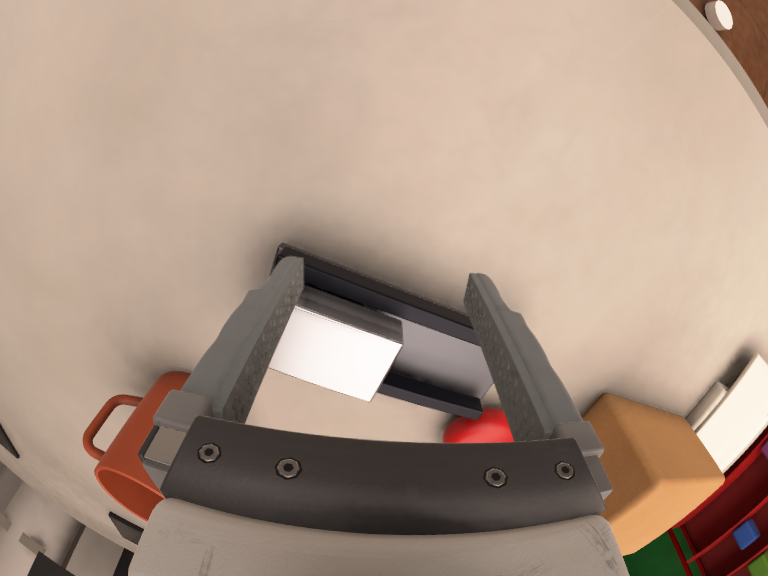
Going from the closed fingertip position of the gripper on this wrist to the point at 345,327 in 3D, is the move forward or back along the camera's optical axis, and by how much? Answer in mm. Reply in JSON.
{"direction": "forward", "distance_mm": 26}

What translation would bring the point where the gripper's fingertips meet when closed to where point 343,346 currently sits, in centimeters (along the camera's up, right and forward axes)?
(-3.8, -2.5, 3.2)

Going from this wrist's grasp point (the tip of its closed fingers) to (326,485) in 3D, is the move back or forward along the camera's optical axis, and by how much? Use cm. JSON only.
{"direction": "back", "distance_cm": 11.8}

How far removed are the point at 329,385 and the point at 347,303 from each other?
2.16 inches

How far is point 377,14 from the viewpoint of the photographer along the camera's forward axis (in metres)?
0.167

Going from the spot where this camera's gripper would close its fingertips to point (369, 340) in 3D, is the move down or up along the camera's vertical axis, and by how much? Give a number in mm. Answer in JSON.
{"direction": "down", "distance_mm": 34}

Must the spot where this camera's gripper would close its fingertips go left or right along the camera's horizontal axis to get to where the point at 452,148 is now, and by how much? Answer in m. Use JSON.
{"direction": "right", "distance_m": 0.043}

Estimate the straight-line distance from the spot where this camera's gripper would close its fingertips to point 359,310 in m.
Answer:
0.050

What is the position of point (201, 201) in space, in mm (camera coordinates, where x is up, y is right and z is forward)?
(63, -134, 222)

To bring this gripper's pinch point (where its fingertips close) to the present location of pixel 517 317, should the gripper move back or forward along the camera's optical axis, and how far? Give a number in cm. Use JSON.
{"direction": "back", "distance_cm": 4.0}

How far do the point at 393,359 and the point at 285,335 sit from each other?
0.066m

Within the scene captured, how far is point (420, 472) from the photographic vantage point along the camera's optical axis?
0.178ft

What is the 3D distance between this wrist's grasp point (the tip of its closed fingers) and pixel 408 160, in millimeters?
90

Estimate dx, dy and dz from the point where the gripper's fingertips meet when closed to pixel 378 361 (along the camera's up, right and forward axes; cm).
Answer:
(-4.8, -0.4, 3.6)

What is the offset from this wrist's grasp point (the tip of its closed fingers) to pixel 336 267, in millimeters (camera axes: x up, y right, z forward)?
(9, -31, 52)

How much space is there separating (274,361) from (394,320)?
8.1 centimetres

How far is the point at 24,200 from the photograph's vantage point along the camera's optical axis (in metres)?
0.209

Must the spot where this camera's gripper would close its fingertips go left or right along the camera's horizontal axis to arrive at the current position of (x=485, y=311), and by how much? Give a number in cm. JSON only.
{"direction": "right", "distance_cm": 4.1}

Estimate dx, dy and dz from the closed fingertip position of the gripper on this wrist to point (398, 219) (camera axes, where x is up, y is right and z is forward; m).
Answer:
(0.042, 0.009, 0.061)

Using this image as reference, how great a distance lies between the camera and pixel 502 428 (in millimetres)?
284
